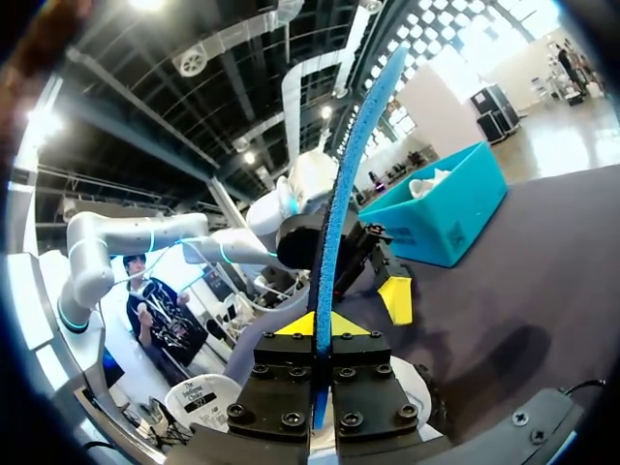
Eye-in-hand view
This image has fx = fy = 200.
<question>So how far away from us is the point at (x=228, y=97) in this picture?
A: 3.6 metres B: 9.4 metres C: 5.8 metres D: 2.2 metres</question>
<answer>A</answer>
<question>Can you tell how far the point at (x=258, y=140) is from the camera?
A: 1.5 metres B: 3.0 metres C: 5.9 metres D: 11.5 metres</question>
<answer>C</answer>
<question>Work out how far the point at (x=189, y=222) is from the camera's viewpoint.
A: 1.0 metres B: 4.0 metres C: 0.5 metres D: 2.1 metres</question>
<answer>C</answer>
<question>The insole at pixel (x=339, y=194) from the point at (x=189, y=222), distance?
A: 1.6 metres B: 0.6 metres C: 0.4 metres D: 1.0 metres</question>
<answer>B</answer>
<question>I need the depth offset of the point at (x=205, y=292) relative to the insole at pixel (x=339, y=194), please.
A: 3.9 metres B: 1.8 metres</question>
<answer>A</answer>
